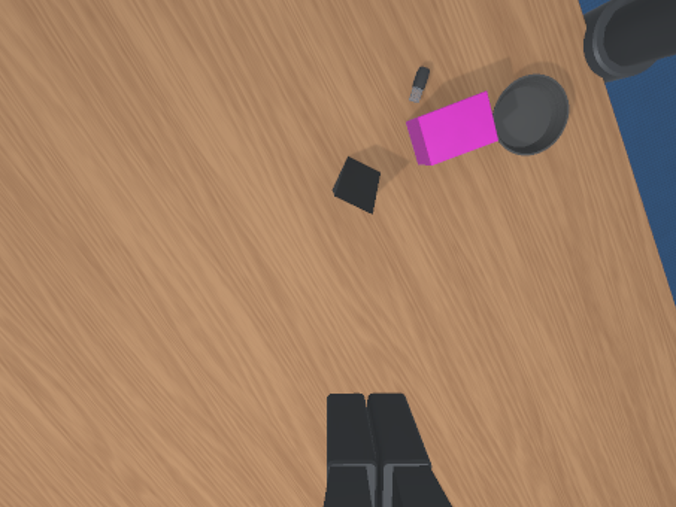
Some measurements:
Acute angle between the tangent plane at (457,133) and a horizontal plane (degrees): 0
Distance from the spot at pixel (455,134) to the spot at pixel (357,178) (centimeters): 12.0
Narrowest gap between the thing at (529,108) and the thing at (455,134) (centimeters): 1.4
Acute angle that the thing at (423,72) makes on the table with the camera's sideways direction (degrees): 73
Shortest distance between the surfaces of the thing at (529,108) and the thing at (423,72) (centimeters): 8.5
